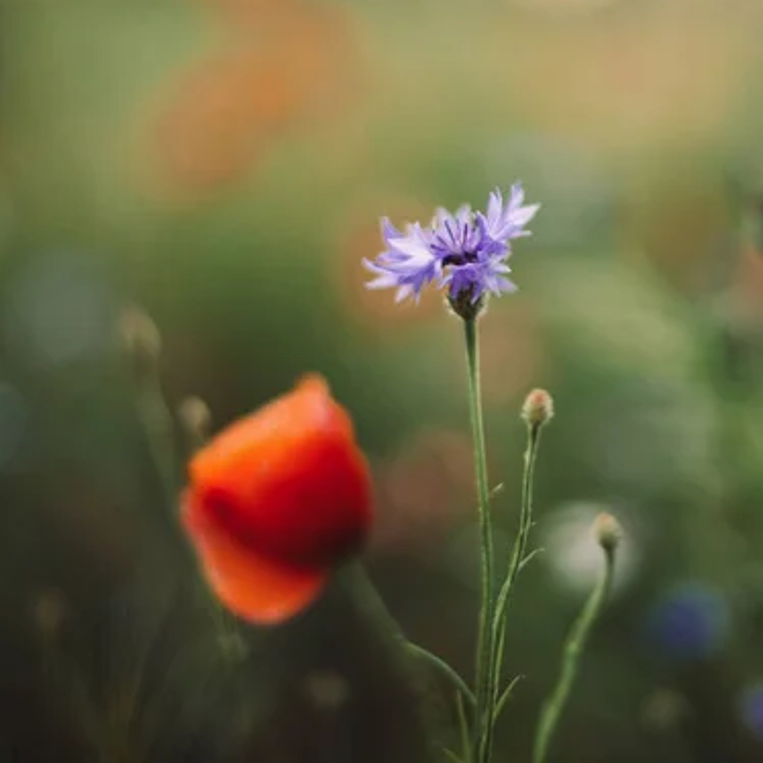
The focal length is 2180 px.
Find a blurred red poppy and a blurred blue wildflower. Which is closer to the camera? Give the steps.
Blurred red poppy: at (278, 502), depth ~ 50.3 cm
Blurred blue wildflower: at (453, 249), depth ~ 45.2 cm
Depths: 45.2 < 50.3
Answer: blurred blue wildflower
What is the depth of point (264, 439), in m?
0.501
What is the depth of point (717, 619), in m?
0.678
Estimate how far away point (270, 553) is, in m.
0.512
